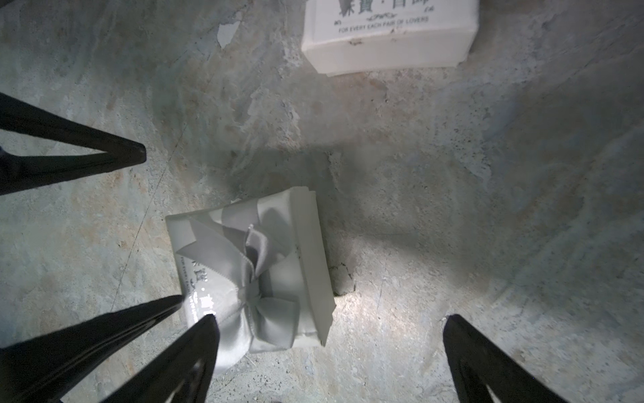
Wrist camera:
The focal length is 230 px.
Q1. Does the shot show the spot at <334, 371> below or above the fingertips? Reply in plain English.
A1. The spot at <334, 371> appears below the fingertips in the shot.

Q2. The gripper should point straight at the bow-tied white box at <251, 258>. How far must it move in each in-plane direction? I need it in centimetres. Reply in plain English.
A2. To aim the arm at the bow-tied white box at <251, 258>, jog it 3.7 centimetres to the left and 1.7 centimetres up.

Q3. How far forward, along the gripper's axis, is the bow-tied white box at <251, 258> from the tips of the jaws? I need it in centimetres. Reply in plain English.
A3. Along where the gripper points, the separation between its tips and the bow-tied white box at <251, 258> is 2.1 centimetres.

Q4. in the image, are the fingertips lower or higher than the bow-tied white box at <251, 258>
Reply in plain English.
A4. The fingertips are lower in the image.

